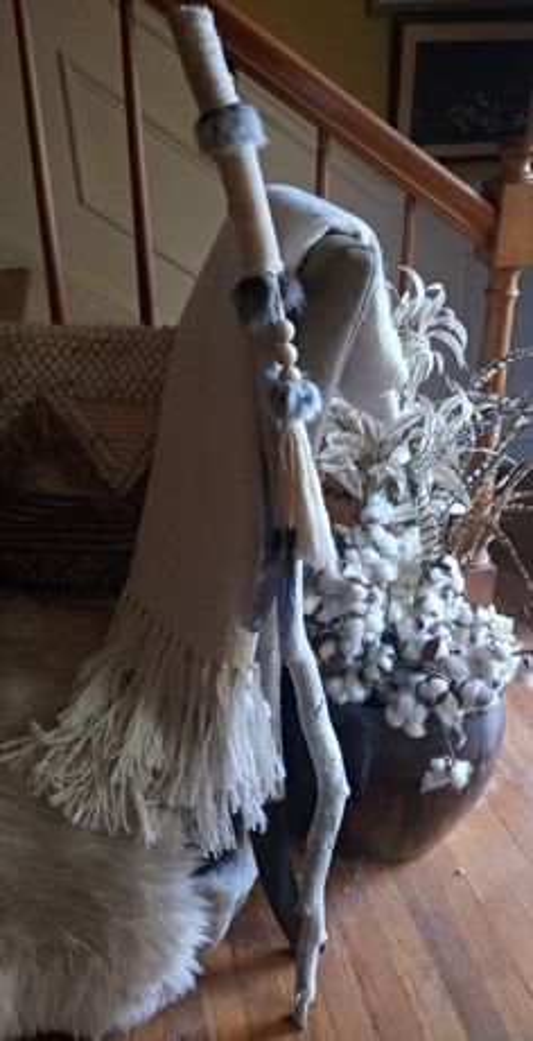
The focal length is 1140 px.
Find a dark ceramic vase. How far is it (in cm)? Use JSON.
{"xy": [387, 780], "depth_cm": 178.6}
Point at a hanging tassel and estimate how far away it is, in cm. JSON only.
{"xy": [299, 455], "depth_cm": 130.2}
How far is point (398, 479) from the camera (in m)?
1.817
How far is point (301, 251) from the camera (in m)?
1.389
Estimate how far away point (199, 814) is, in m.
1.496
